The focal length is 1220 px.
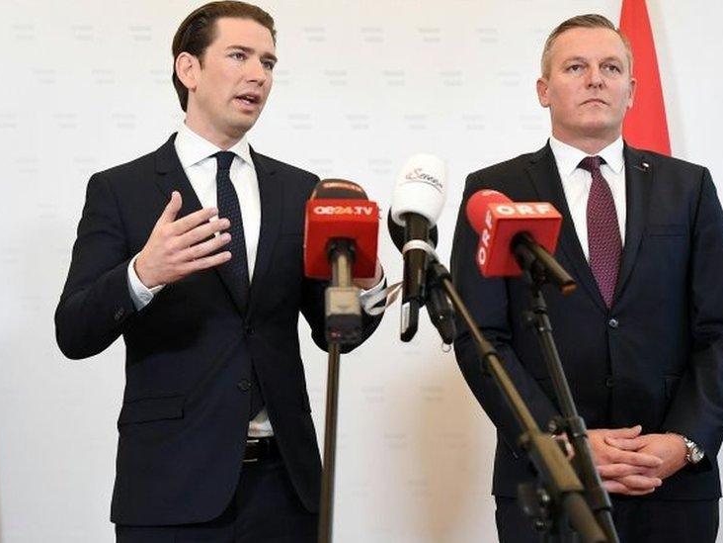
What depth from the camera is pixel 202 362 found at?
2393 mm

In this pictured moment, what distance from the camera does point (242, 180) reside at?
2.63 m

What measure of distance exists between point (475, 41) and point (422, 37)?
171 mm

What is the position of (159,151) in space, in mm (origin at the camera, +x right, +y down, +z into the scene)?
(-435, -258, 2617)

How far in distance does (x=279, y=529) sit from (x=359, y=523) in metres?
1.40

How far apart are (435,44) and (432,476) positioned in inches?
53.3

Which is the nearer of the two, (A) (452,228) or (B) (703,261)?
(B) (703,261)

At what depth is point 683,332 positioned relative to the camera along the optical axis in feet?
8.76

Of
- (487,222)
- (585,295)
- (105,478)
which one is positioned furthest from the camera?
(105,478)

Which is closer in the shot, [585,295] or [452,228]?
[585,295]

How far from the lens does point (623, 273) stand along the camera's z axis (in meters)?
2.62

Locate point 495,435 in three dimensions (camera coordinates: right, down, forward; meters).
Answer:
(0.41, 0.51, 3.78)

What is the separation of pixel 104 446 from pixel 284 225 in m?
1.44

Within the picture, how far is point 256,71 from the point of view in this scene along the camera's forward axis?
269 cm

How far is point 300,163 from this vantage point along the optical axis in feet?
12.5

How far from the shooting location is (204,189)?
2586 millimetres

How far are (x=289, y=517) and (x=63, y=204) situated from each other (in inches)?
66.5

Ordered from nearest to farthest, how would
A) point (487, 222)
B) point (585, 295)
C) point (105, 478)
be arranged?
point (487, 222) < point (585, 295) < point (105, 478)

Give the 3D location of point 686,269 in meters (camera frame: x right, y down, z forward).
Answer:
(0.71, 0.00, 2.70)

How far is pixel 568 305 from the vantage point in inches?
103

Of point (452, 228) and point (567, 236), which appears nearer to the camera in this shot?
point (567, 236)

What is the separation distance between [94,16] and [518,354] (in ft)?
6.27

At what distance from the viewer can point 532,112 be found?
12.8 ft
